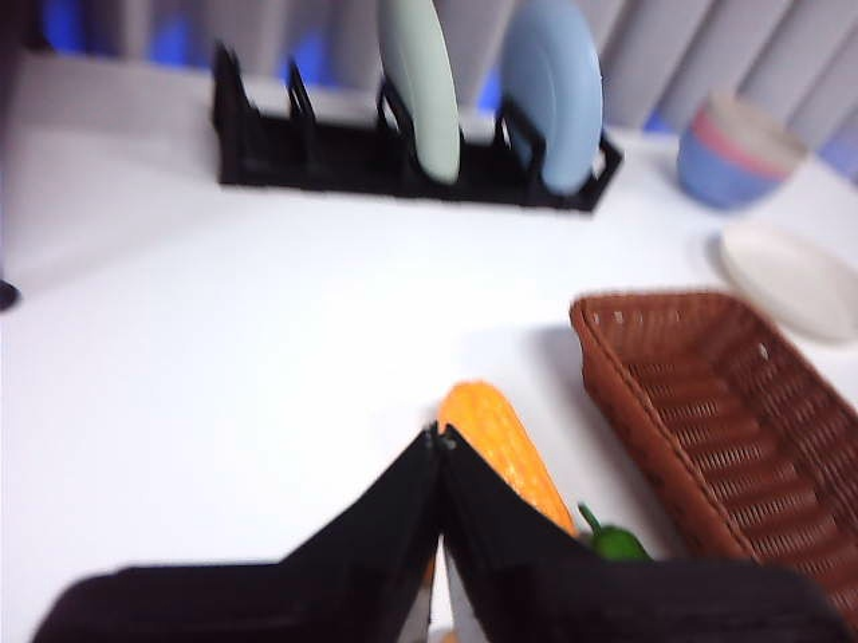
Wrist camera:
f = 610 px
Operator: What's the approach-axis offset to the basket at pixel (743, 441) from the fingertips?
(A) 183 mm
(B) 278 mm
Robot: (B) 278 mm
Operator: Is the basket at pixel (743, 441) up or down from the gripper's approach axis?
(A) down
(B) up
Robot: (A) down
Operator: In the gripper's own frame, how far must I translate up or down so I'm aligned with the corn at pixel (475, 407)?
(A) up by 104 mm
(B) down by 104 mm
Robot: (B) down by 104 mm
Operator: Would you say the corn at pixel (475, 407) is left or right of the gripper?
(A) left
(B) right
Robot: (B) right
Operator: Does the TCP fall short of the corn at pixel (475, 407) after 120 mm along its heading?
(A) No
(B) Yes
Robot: (B) Yes
